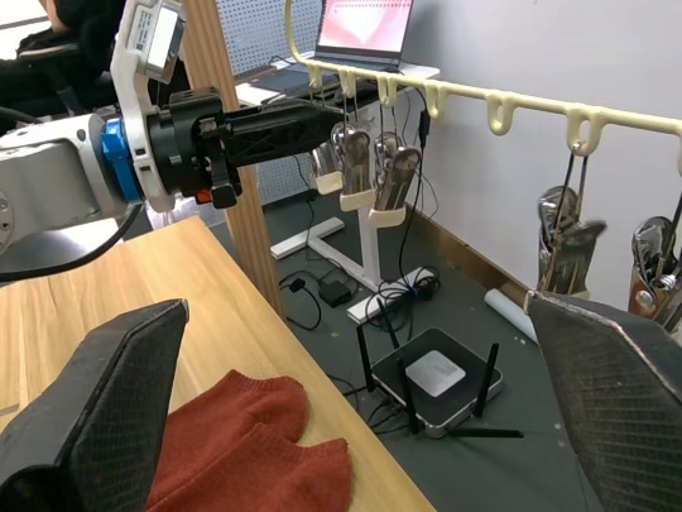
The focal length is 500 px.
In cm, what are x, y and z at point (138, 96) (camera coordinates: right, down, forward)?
(-10.8, -8.5, 25.7)

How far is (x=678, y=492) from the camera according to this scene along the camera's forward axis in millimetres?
65

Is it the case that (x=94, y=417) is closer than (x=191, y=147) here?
Yes

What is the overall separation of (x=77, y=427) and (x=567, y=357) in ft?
0.266

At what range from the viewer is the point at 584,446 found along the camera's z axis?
0.088 metres

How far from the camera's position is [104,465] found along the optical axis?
0.064 metres

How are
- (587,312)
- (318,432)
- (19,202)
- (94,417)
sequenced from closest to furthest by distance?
1. (94,417)
2. (587,312)
3. (19,202)
4. (318,432)

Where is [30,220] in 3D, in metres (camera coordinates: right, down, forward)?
(-0.166, -0.019, 0.254)

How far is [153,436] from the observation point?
0.266ft

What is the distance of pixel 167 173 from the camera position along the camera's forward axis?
0.891 ft

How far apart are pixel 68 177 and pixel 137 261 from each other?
370 millimetres

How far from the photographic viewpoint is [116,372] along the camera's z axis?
69 mm

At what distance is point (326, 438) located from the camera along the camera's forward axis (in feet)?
1.233

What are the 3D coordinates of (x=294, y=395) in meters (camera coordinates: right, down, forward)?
(-0.038, 0.113, 0.399)

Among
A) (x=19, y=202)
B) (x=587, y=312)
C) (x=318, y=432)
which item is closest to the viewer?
(x=587, y=312)

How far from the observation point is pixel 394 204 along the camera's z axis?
0.328 metres

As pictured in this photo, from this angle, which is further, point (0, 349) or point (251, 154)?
point (0, 349)

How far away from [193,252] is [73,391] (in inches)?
22.35

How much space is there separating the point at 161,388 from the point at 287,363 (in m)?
0.362

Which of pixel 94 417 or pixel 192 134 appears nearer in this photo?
pixel 94 417

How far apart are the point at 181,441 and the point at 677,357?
0.366 meters

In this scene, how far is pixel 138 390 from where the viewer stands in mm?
76

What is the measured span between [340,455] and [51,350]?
0.329m
